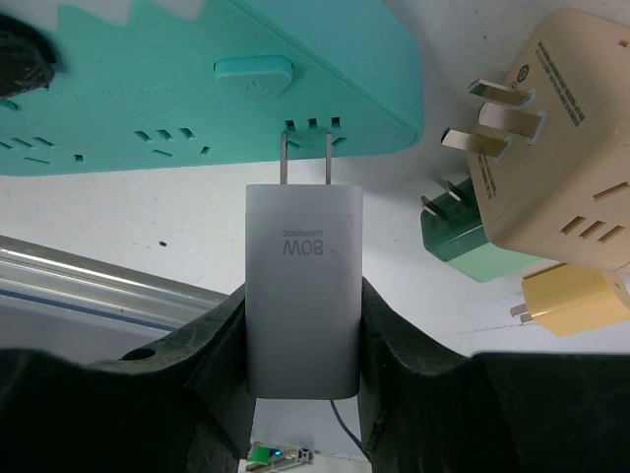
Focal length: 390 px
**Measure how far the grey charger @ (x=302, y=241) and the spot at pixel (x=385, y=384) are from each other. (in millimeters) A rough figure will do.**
45 millimetres

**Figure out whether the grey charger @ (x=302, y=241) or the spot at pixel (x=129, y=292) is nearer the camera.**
the grey charger @ (x=302, y=241)

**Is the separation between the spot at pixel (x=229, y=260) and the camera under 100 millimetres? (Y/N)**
N

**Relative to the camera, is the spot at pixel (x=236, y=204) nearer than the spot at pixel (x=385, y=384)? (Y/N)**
N

